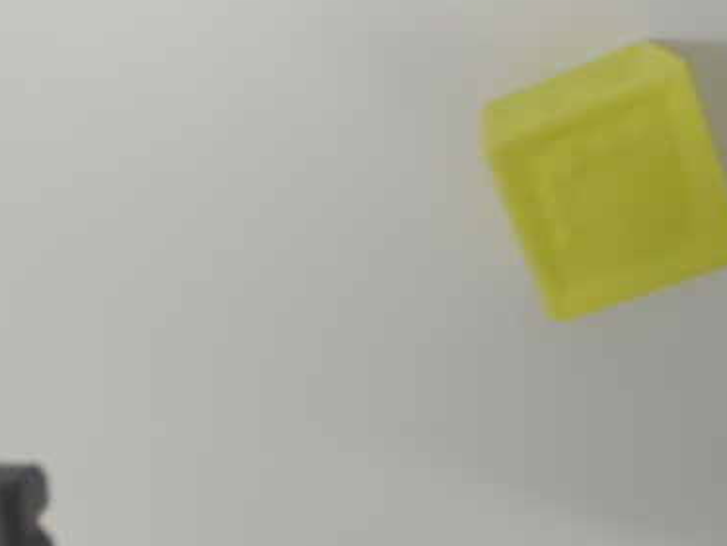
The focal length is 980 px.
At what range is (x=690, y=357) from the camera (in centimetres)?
31.5

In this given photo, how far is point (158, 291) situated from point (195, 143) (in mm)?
51

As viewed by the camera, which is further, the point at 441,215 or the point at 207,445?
the point at 207,445

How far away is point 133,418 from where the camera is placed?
34.3cm

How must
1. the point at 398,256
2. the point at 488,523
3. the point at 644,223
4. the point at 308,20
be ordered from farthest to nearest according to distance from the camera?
the point at 488,523, the point at 398,256, the point at 308,20, the point at 644,223

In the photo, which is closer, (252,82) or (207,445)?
(252,82)

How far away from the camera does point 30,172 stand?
31.8 cm

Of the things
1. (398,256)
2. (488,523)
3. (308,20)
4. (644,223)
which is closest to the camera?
(644,223)

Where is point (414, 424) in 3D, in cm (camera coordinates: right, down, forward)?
(1.7, 5.1, 33.3)

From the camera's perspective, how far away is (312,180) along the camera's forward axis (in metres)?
0.309

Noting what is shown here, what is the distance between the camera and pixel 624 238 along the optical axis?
254 millimetres

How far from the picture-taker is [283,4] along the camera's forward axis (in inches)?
11.53

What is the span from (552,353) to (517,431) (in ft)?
0.100

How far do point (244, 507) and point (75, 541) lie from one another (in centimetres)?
6.2

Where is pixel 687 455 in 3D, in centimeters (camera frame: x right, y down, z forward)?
(10.8, 6.1, 32.6)

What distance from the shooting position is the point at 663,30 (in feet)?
0.929

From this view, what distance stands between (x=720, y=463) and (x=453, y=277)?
0.111 meters

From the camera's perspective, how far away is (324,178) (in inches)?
12.16

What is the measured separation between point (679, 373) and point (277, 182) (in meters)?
0.144

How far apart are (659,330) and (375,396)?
9.6cm

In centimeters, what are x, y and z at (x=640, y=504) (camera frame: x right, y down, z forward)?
(9.4, 7.9, 33.4)

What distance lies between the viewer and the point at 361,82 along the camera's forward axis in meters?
0.298
